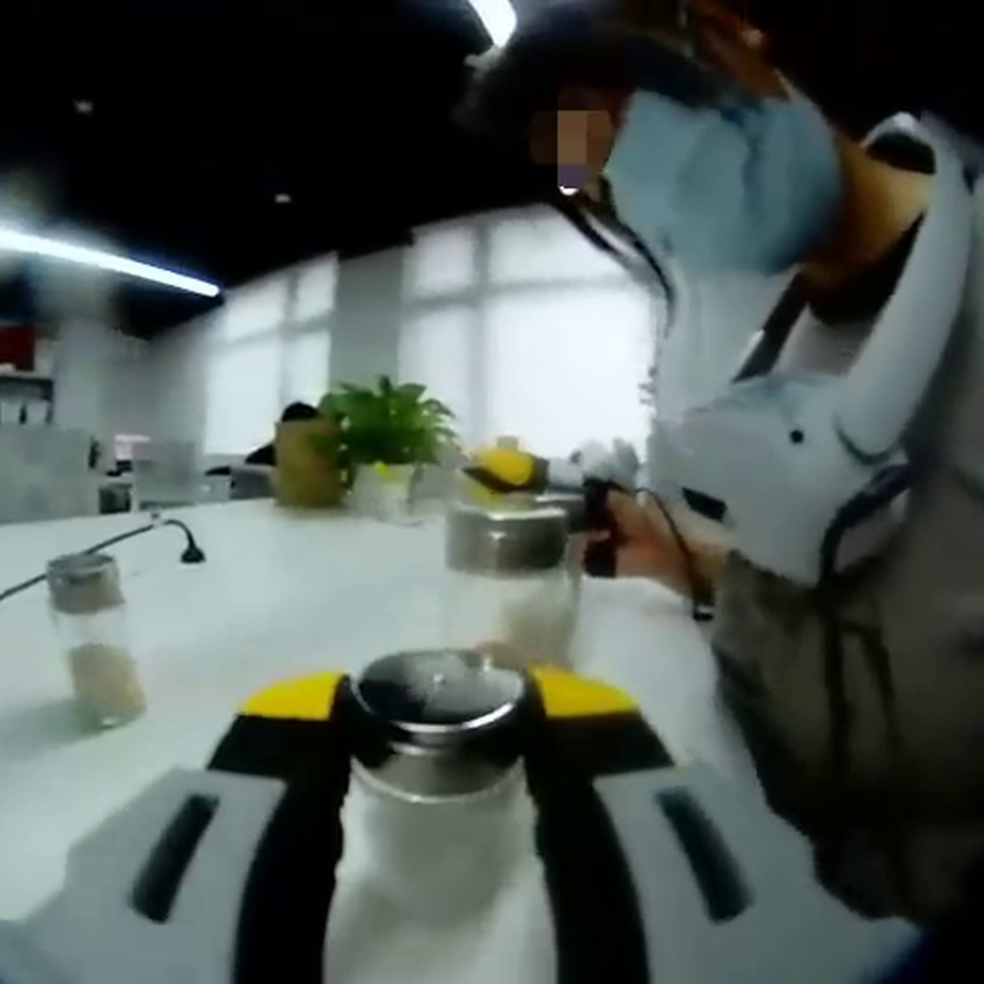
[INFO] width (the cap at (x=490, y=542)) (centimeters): 2.6
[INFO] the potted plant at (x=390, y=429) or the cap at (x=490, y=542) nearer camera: cap
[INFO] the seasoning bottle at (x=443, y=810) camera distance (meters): 0.141
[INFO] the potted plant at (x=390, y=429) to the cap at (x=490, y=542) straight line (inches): 36.8
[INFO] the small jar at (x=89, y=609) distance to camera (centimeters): 15.6
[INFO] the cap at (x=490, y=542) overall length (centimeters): 5.2
